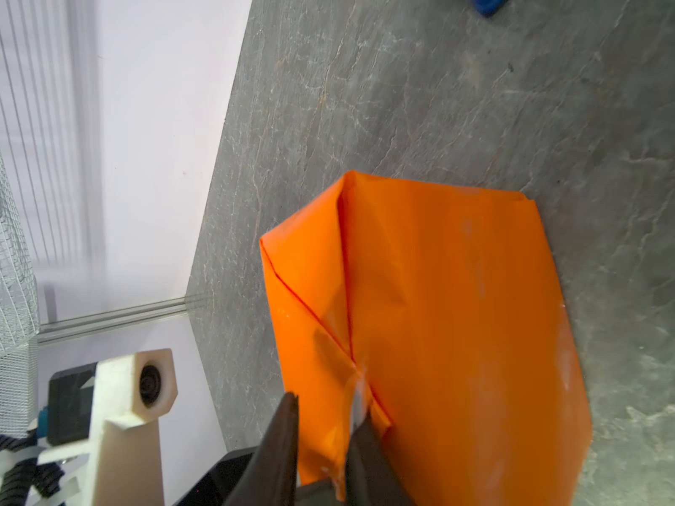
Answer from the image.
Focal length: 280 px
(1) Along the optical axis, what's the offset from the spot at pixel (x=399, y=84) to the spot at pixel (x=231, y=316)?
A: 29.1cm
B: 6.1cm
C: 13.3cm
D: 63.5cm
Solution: A
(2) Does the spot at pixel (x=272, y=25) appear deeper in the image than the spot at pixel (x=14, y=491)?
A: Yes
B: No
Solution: A
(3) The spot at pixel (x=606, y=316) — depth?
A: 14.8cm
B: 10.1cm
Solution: A
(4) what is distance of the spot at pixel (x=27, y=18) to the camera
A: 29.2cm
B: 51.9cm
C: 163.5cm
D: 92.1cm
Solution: A
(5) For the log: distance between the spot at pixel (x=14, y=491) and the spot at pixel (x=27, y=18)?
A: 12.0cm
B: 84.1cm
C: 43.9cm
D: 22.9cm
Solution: C
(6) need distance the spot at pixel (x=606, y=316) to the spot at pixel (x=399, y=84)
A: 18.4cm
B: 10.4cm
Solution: A
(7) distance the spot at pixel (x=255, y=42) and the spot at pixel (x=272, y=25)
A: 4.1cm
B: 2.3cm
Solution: A
